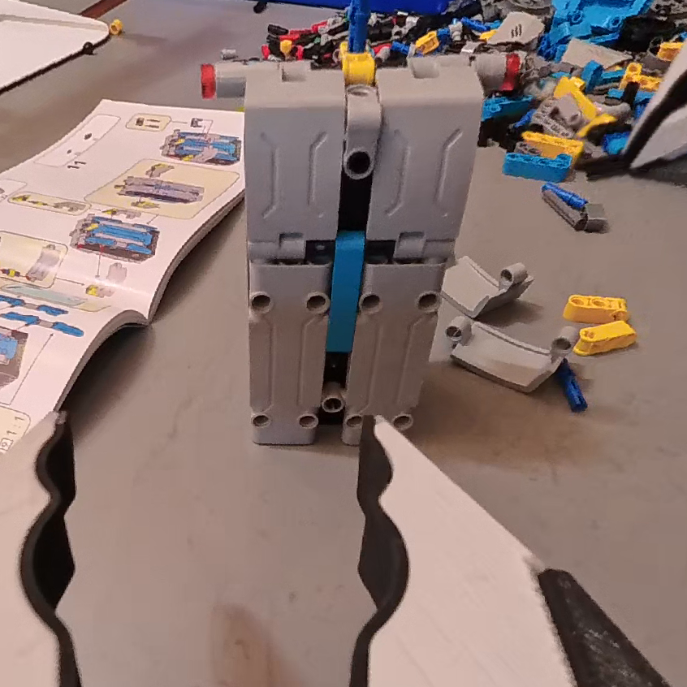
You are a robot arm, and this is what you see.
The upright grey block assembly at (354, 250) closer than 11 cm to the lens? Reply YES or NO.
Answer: NO
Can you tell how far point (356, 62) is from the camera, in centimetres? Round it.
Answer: about 18 cm
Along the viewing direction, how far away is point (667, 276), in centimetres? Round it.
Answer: about 33 cm
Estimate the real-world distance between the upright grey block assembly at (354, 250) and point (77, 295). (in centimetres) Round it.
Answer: about 15 cm
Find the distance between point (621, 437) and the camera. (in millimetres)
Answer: about 250 mm
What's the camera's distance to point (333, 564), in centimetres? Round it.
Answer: about 20 cm
